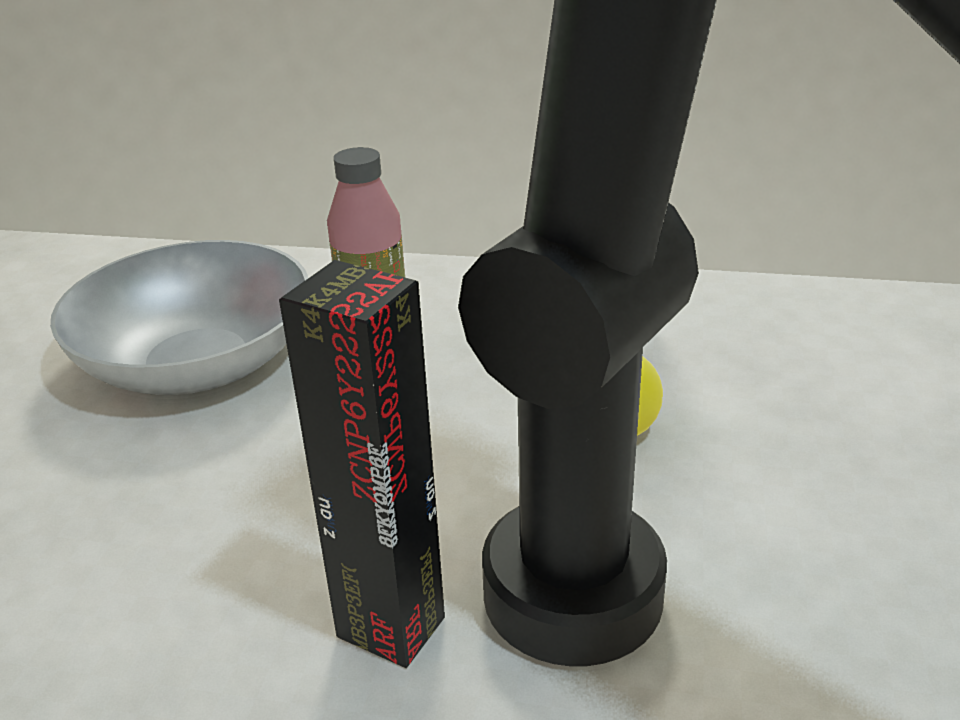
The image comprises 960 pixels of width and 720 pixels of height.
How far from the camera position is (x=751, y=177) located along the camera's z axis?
241.2cm

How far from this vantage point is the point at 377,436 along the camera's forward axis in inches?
15.51

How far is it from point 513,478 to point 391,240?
0.182 m

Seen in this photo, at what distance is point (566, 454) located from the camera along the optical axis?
420mm

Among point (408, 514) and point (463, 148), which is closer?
point (408, 514)

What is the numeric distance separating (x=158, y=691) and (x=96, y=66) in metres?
3.347

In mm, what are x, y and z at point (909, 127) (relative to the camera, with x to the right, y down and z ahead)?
(1158, -627, 2651)

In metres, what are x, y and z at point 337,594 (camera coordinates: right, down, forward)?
(-0.068, 0.112, 0.468)

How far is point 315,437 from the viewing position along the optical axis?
415 millimetres

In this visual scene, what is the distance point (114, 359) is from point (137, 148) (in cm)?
222.0

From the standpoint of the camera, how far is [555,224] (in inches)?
14.23

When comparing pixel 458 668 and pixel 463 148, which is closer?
pixel 458 668

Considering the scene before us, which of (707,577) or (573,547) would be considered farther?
(707,577)

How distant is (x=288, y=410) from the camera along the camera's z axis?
0.651 m

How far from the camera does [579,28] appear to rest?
0.318 meters

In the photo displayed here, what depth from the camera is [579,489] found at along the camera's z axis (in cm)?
42.9

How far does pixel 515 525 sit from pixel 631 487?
76 millimetres

